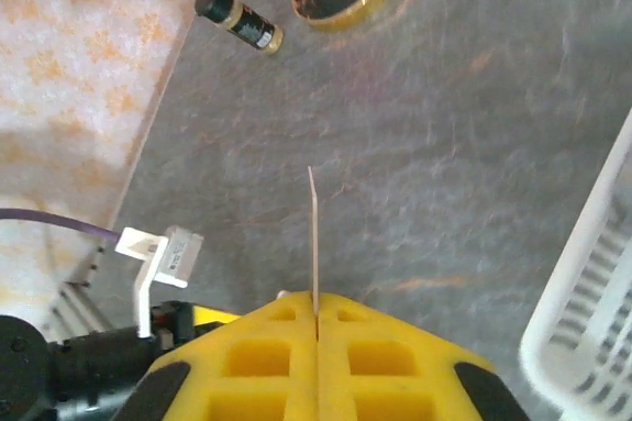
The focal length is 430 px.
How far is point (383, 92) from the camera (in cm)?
39.3
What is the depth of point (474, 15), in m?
0.35
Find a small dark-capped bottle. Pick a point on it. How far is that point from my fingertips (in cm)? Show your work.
Where the fingertips would meet: at (322, 315), depth ≈ 9.3 cm
Small dark-capped bottle: at (214, 3), depth ≈ 46.3 cm
Forward = object depth - fingertip depth = 46.3 - 9.3 = 37.0 cm
Right of the fingertips ≈ -11.5 cm
Down from the fingertips ≈ -19.7 cm
Straight-line distance = √(forward² + right² + down²) = √(37.0² + (-11.5)² + (-19.7)²) = 43.5 cm
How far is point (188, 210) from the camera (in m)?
0.54
